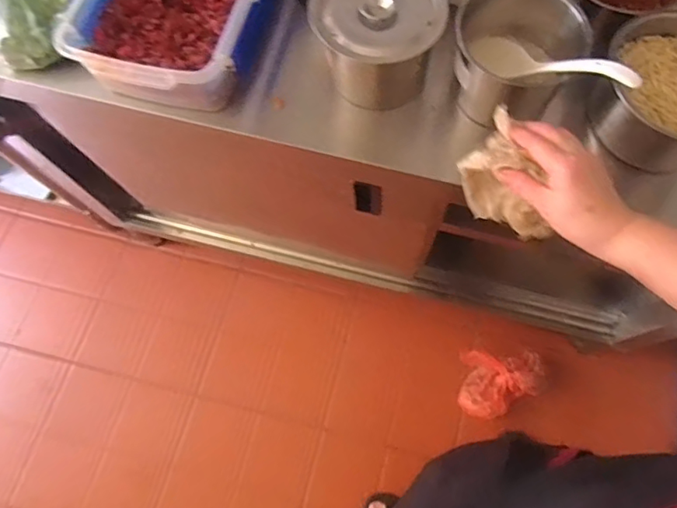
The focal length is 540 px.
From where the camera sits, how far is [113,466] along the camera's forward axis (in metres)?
1.234

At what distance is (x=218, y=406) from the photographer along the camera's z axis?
4.108 feet

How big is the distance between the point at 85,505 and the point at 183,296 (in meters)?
0.450

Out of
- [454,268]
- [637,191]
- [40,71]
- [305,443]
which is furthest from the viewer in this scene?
[305,443]

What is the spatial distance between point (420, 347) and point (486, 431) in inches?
8.76

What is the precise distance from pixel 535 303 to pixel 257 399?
0.644m

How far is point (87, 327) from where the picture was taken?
130.3 cm

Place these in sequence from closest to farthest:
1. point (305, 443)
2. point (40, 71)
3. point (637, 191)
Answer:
point (40, 71), point (637, 191), point (305, 443)

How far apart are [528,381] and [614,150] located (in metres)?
0.707

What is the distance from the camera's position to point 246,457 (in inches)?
48.11

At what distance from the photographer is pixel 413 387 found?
122.8 cm

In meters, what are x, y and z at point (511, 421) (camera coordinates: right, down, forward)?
(0.366, 0.346, 1.139)

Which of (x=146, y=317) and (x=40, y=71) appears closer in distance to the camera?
(x=40, y=71)

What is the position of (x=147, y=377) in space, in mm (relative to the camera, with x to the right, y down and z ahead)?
(-418, 267, 1275)

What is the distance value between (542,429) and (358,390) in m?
0.398

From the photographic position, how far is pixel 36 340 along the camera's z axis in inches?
50.69

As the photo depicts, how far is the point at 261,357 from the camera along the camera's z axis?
1.282 m

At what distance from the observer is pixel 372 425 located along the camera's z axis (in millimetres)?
1223

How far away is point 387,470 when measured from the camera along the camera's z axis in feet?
3.883

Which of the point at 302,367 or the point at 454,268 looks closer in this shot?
the point at 454,268

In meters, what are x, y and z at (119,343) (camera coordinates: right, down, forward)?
(-0.488, 0.195, 1.293)

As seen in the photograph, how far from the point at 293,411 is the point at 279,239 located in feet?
1.284

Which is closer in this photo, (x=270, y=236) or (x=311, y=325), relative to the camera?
(x=270, y=236)
